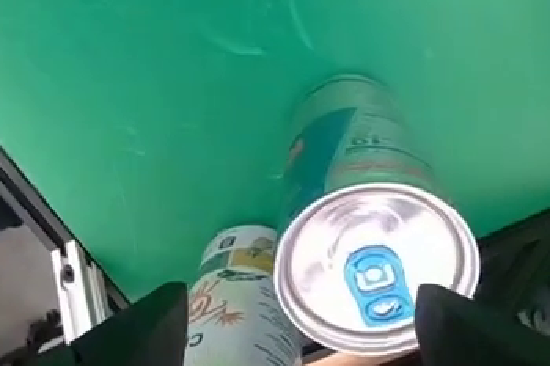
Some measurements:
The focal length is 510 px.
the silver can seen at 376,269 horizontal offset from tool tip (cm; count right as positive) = 2
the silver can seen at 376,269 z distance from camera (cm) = 13
